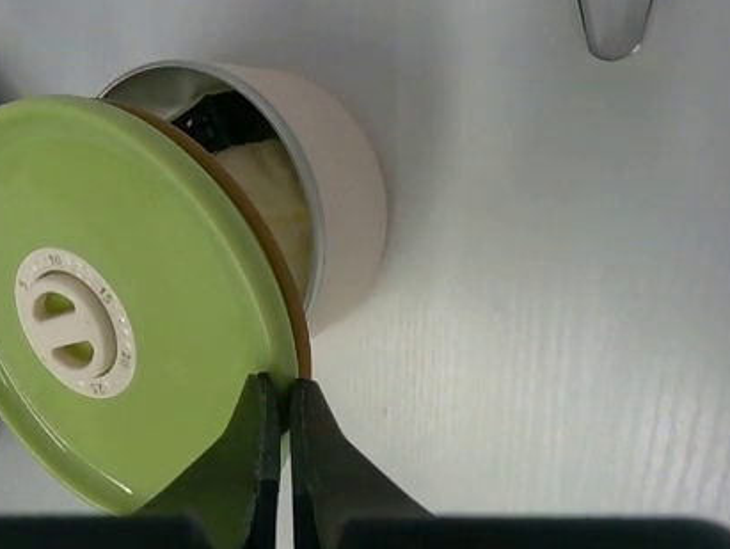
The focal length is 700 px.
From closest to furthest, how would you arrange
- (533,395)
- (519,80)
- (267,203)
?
1. (267,203)
2. (519,80)
3. (533,395)

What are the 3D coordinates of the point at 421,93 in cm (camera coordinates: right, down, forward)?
(2.0, -6.6, 25.9)

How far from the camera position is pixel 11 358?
7.37 inches

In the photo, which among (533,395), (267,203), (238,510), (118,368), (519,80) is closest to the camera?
(238,510)

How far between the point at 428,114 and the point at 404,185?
0.091ft

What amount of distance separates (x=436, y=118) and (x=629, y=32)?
0.067 metres

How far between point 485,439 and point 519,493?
0.024 meters

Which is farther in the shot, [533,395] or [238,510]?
[533,395]

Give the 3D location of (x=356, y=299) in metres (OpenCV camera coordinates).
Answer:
(-0.004, 0.010, 0.283)

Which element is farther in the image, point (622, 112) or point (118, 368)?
point (622, 112)

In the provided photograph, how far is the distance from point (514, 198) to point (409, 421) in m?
0.101

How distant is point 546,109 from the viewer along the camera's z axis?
0.795 ft

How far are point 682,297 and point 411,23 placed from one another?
0.132 meters

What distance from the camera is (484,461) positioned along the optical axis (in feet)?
0.914

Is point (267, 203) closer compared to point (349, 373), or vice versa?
point (267, 203)

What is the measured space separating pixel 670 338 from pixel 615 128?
71 millimetres

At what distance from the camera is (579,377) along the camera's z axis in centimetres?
25.6

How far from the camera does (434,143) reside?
0.261 metres

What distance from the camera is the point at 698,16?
21.9 cm

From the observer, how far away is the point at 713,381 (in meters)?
0.237

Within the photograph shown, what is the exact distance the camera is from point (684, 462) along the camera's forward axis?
0.808 ft

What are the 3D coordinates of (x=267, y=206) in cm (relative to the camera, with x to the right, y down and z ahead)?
(-3.0, -2.1, 21.3)

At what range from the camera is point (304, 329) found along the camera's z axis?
5.69 inches
